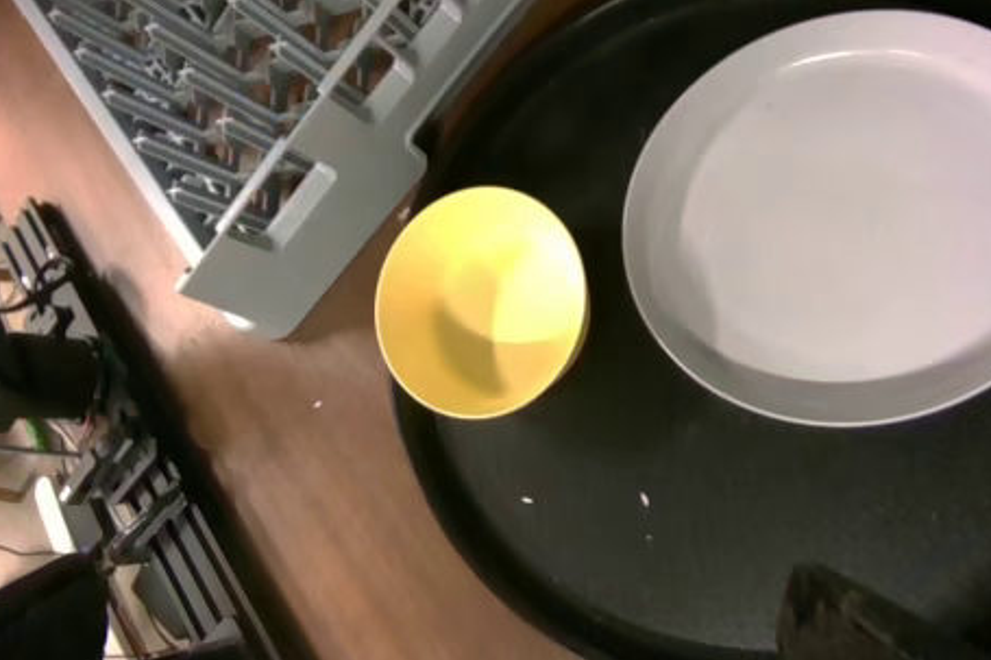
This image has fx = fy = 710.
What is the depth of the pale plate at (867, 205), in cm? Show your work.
True size ≈ 18.4 cm
Edge pixels: (865, 14), (865, 423)
Size in the image = 423 − 14 = 409 px
Depth = focal length × true size ÷ size in the image = 710 × 18.4 ÷ 409 = 31.9 cm
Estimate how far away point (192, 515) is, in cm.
49.1
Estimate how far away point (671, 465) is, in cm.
35.4
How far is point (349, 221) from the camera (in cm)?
44.2
